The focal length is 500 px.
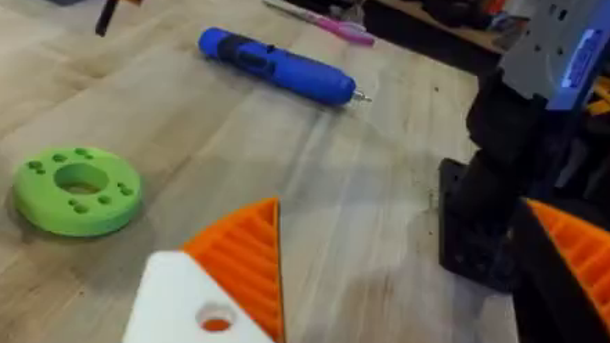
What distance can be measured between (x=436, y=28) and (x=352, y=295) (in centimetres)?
176.0

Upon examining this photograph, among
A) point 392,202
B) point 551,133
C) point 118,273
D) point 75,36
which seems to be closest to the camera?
point 118,273

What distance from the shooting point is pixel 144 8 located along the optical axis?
720 mm

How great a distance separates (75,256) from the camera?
1.081ft

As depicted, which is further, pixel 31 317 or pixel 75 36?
pixel 75 36

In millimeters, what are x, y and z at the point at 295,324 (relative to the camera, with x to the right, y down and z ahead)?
(-7, 106, 345)

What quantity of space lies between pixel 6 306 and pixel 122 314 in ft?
0.217

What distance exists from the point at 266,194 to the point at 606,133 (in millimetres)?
1536

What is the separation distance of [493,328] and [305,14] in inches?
25.98

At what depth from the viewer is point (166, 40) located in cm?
65.8

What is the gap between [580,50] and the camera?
389mm

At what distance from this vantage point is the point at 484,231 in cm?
48.4

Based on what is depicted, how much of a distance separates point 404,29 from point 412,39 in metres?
0.066

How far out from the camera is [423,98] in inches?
30.76

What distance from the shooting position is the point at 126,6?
705mm

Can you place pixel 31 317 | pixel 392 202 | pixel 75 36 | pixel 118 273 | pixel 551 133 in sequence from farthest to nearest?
1. pixel 75 36
2. pixel 392 202
3. pixel 551 133
4. pixel 118 273
5. pixel 31 317

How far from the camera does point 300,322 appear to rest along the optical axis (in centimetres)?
34.8

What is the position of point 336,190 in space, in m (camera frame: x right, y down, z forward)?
(0.031, 0.019, 0.501)

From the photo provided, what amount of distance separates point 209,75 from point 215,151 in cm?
16.5

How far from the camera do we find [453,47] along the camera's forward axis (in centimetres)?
190.0

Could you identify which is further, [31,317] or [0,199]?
[0,199]

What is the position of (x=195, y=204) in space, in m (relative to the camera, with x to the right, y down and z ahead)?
(-0.091, 0.027, 0.414)

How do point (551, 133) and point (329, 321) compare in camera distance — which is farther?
point (551, 133)
